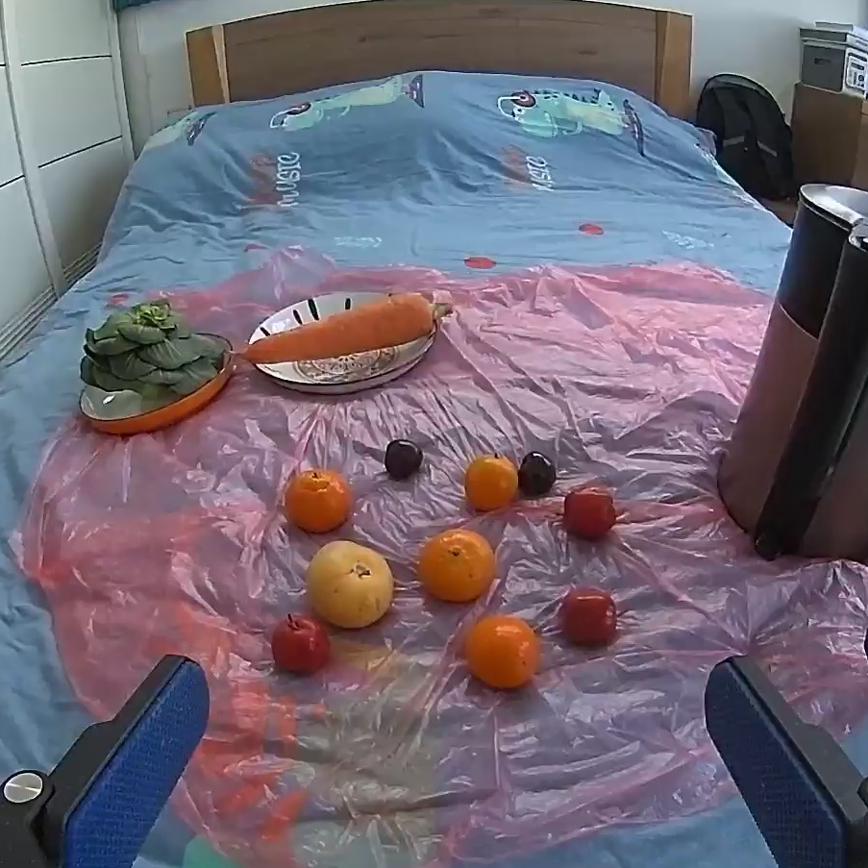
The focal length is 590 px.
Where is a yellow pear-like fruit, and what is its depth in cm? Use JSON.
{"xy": [350, 584], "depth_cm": 32.8}
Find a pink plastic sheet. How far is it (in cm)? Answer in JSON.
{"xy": [641, 381], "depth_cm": 49.2}
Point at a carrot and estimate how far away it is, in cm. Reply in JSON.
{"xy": [343, 333], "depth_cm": 54.2}
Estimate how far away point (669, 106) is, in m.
1.493
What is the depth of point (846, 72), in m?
1.184
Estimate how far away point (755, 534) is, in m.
0.380
